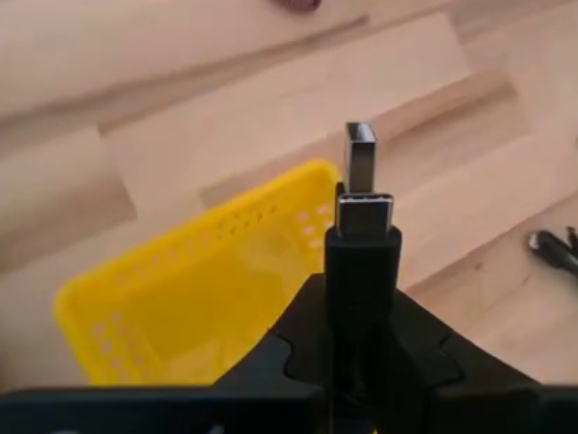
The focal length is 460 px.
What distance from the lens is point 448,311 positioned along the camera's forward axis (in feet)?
0.831

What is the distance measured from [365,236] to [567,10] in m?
0.303

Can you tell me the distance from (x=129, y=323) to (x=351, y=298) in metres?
0.149

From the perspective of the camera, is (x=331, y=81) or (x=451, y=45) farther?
(x=451, y=45)

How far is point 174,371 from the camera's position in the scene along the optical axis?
21.3cm

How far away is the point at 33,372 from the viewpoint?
7.86 inches

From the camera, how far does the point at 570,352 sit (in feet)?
0.896

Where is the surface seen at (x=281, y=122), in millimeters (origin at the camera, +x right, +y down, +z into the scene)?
(-3, -49, 236)

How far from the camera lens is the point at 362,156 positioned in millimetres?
84

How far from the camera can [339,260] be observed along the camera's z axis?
83 millimetres

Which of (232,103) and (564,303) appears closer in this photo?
(232,103)

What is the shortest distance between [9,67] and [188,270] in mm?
120

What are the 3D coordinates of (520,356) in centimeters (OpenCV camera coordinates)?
(13.7, 8.3, 26.3)

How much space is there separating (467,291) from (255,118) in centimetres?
15.3

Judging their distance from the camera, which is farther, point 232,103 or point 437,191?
point 437,191

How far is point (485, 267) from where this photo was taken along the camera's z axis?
0.261m

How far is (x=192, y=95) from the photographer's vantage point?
0.225m
